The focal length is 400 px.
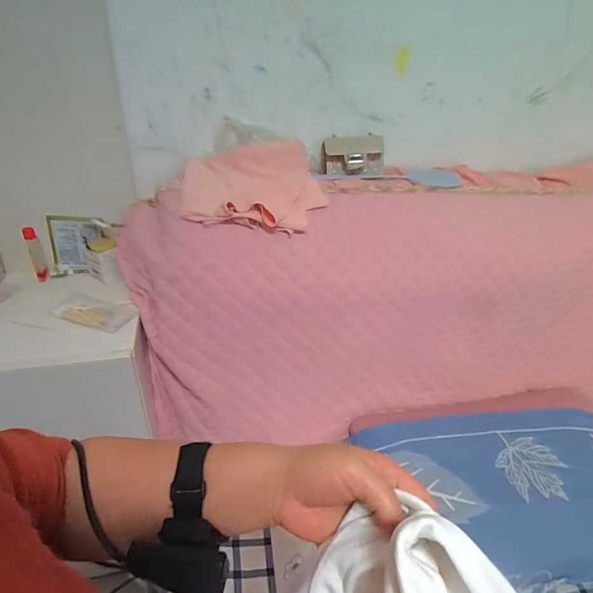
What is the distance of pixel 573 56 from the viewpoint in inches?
37.11

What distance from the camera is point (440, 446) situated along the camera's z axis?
94.0cm

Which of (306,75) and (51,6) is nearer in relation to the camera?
(51,6)

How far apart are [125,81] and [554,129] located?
3.487 feet

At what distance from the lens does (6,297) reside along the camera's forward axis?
0.830m

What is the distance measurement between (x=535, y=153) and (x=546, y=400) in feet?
2.254

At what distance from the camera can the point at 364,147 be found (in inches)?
34.71

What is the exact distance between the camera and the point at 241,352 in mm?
858

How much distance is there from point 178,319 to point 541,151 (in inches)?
41.62

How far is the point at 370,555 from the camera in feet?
0.876

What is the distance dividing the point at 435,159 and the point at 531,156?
0.294 metres

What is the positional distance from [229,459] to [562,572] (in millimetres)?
865

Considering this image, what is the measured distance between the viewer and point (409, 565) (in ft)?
0.729

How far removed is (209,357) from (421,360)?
19.98 inches

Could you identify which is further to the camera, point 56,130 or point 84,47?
point 56,130

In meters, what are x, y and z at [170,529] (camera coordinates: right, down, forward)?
(-0.092, 0.170, 0.293)

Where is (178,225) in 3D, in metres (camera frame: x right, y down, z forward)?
(-0.228, -0.137, 0.777)

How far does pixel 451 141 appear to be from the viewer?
1020 mm

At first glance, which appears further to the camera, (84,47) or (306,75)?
(306,75)

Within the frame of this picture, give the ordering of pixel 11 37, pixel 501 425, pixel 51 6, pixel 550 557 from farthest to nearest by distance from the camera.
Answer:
pixel 501 425 → pixel 550 557 → pixel 11 37 → pixel 51 6

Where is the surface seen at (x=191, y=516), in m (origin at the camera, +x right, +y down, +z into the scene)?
(-0.077, 0.162, 0.296)

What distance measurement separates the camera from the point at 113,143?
30.50 inches

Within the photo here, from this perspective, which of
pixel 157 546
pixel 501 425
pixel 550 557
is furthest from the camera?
pixel 501 425
